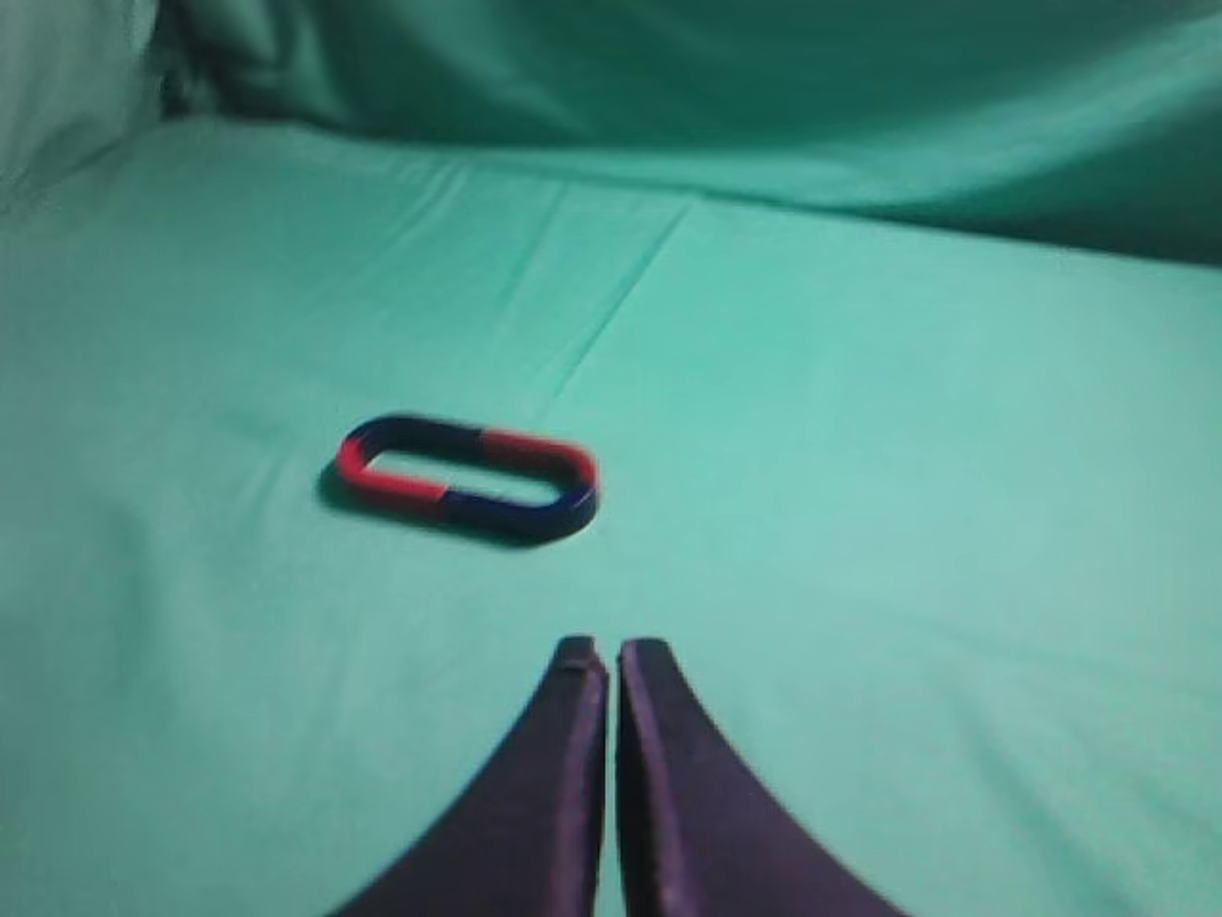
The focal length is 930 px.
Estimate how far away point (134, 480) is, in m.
0.57
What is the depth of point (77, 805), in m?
0.41
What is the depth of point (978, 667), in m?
0.44
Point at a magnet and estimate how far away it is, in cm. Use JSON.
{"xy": [526, 511], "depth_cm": 50.6}
